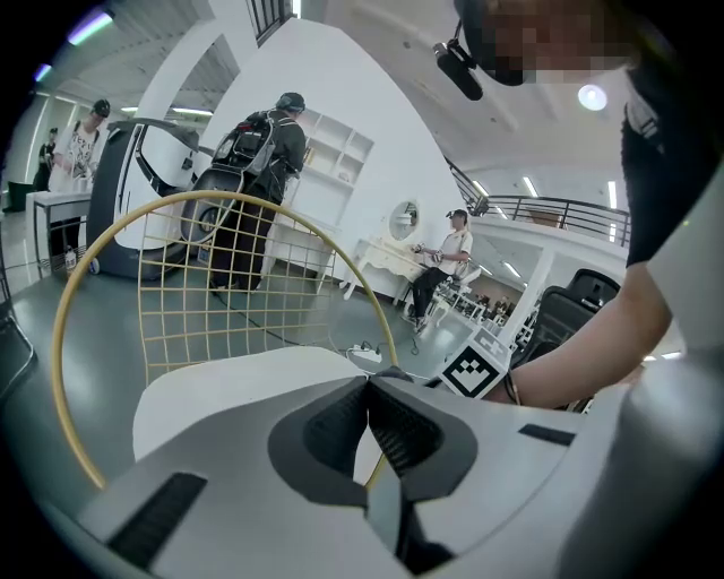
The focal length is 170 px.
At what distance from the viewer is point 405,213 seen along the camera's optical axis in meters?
2.23

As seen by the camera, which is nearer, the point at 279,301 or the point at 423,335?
the point at 279,301

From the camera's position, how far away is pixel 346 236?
6.968 ft

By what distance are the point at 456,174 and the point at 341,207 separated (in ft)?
13.49

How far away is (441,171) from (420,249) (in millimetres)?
1277

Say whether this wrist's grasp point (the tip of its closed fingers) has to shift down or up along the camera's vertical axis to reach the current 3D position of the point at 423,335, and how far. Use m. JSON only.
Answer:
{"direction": "down", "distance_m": 0.508}

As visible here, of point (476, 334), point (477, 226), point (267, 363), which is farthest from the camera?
point (477, 226)

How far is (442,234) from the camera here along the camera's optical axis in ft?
8.50

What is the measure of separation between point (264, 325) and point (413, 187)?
240.4 cm

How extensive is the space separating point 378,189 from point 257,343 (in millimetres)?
2107

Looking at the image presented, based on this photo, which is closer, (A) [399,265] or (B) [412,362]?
(B) [412,362]

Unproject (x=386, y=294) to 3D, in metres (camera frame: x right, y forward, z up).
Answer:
(0.327, 2.665, -0.038)

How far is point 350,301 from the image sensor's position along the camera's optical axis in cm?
205.7

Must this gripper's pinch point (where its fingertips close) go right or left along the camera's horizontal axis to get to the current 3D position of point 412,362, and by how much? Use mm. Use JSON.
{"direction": "right", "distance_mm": 409}

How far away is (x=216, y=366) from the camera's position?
240 mm

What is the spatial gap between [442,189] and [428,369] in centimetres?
250.2

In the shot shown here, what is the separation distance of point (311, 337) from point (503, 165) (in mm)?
6864

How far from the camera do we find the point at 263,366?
0.962 feet

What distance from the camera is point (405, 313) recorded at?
8.181ft

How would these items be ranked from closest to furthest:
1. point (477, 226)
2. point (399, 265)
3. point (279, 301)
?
1. point (279, 301)
2. point (399, 265)
3. point (477, 226)

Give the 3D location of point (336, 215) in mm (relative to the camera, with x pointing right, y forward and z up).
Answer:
(-355, 1979, 945)

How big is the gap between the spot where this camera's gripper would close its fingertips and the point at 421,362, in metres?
1.60

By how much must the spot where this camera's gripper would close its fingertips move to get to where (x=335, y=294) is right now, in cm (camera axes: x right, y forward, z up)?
(-37.2, 194.2, 2.4)

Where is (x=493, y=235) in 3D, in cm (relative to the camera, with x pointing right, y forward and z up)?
(324.4, 362.6, 143.3)

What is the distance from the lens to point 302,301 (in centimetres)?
154.3

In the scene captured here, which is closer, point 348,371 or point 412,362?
point 348,371

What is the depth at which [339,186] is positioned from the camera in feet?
6.06
